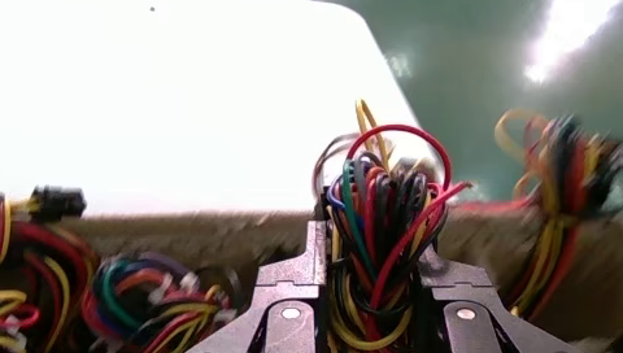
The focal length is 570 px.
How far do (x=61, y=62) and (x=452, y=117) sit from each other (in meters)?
1.539

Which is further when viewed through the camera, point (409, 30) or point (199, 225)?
point (409, 30)

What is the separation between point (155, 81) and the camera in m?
0.739

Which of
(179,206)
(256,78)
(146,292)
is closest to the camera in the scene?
(146,292)

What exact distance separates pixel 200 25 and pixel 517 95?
1690mm

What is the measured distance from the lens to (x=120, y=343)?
8.07 inches

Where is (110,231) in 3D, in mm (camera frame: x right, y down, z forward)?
(-85, 24, 242)

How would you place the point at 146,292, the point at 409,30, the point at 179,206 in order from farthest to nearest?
1. the point at 409,30
2. the point at 179,206
3. the point at 146,292

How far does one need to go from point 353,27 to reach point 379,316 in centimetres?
85.9

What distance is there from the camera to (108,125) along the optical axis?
0.663m

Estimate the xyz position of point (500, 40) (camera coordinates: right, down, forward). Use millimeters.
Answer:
(825, -587, 2519)

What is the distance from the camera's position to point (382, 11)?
8.106 feet

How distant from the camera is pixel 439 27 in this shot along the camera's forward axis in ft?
8.143

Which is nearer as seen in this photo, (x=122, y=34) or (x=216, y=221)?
(x=216, y=221)

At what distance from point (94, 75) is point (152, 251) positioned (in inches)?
21.02

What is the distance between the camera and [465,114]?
2060 mm

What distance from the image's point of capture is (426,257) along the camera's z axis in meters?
0.140

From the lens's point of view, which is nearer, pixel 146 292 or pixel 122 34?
pixel 146 292

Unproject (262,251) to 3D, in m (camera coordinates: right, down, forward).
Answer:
(-0.023, 0.035, 0.265)

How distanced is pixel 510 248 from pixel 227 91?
1.718 feet

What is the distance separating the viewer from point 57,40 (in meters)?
0.756

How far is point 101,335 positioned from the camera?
20.5 centimetres

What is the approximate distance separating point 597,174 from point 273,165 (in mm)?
424
